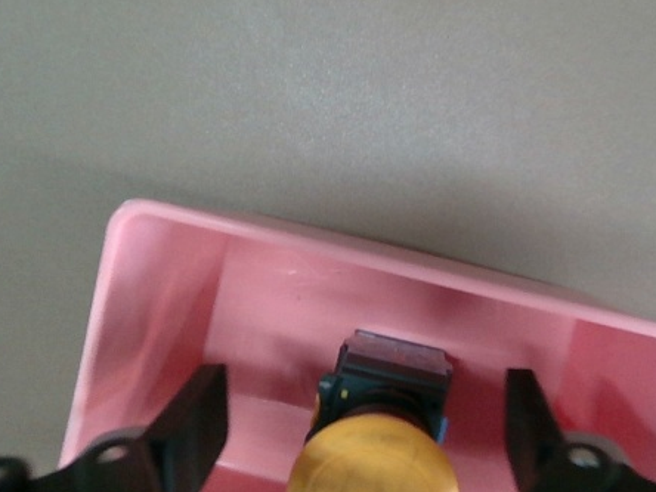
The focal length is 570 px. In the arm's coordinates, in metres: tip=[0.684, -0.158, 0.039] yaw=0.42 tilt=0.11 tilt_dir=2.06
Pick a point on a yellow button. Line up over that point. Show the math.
Yellow button: pixel (376, 464)
Spot straight below the gripper: (370, 390)
Gap right in the image ~ 0.004 m
Gap up in the image ~ -0.001 m
Image right, in the arm's axes = (cos(yaw), sin(yaw)) = (cos(0.42), sin(0.42)) = (0.913, 0.408)
Image up, in the arm's axes = (-sin(yaw), cos(yaw)) = (-0.408, 0.913)
Move = gap right * image right + gap up * image up = 0.004 * (0.913, 0.408) + (-0.001) * (-0.408, 0.913) = (0.004, 0.001) m
Goal = tip + move = (0.684, -0.158) + (0.004, 0.001) = (0.688, -0.157) m
Length of the move = sqrt(0.004**2 + 0.001**2) = 0.004 m
Already lined up (within 0.02 m)? 0.004 < 0.02, so yes
